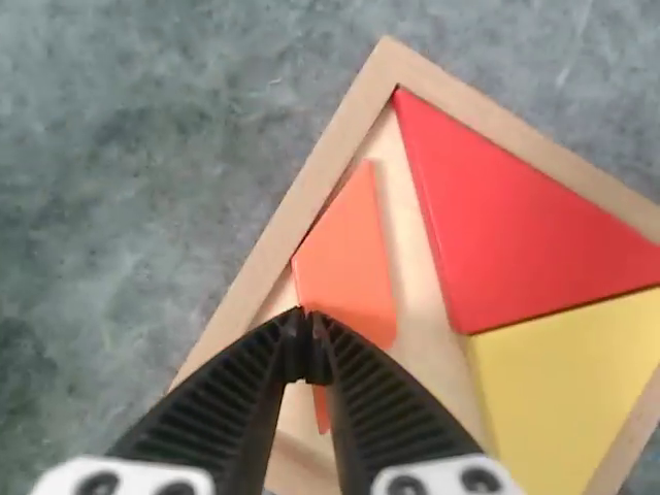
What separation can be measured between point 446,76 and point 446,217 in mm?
38

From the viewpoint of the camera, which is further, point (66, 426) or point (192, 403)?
point (66, 426)

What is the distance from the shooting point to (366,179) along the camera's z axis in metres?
0.13

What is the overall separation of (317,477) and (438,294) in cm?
6.1

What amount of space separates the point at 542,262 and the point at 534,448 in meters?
0.05

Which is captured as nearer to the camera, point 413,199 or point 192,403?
point 192,403

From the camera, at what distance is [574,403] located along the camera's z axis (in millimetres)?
130

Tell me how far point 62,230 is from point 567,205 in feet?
0.46

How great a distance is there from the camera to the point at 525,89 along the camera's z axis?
13.7cm

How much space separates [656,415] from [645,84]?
96 millimetres

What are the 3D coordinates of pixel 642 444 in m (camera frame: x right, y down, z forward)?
(0.089, 0.057, 0.131)

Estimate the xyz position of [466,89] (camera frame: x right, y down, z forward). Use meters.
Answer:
(0.039, -0.042, 0.128)

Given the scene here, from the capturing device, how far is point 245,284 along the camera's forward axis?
4.99 inches

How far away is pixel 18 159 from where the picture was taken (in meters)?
0.13

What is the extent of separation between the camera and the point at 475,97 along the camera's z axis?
0.13 metres

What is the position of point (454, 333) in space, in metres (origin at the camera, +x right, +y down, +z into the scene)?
(0.037, 0.026, 0.135)

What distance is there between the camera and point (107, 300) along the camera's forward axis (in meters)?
0.13

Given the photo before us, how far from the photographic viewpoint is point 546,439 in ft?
0.42

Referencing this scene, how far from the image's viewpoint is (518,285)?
12.8cm

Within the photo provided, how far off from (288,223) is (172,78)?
0.05 metres
